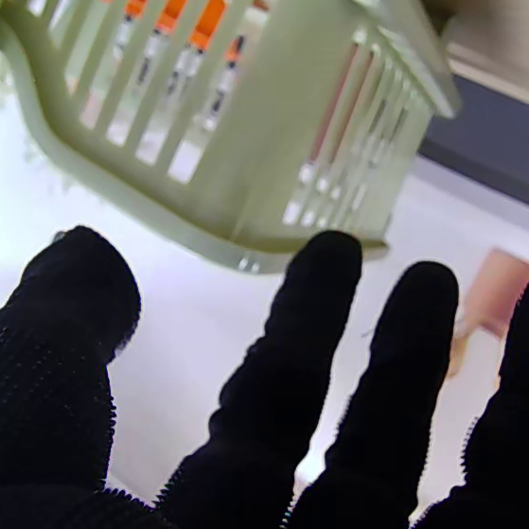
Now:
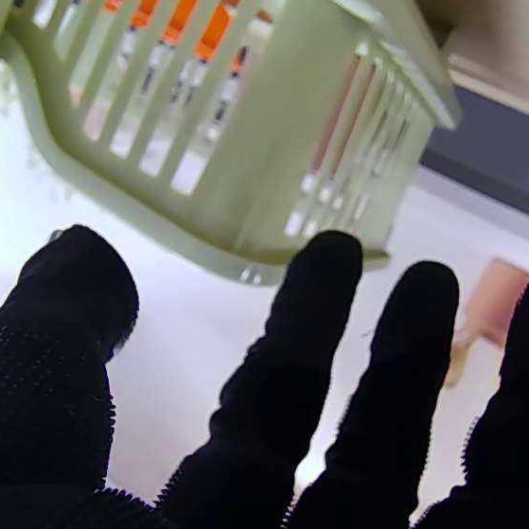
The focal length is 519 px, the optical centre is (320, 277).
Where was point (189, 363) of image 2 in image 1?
[189, 356]
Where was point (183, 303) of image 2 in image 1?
[182, 295]
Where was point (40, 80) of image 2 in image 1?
[35, 69]
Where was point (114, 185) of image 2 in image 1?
[111, 174]
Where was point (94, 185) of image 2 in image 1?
[91, 174]
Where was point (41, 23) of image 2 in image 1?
[35, 10]
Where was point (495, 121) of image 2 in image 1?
[494, 111]
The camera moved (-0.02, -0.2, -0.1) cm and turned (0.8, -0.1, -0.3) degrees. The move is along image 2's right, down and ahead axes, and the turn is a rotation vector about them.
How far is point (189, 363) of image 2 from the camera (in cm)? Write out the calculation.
Same point in image 1: (189, 356)
Lens distortion: small
Without the rotation = (189, 356) rotated by (-0.8, 0.1, 0.3) degrees = (189, 363)
Parallax in x = 189 - 189 = 0 px, too small to triangulate
Estimated depth ≈ 76.9 cm
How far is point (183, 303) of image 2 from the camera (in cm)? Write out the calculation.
Same point in image 1: (182, 295)
Lens distortion: small
Without the rotation = (182, 295) rotated by (-0.8, 0.1, 0.3) degrees = (183, 302)
Parallax in y = 302 - 303 = -1 px, too small to triangulate
Estimated depth ≈ 77.4 cm
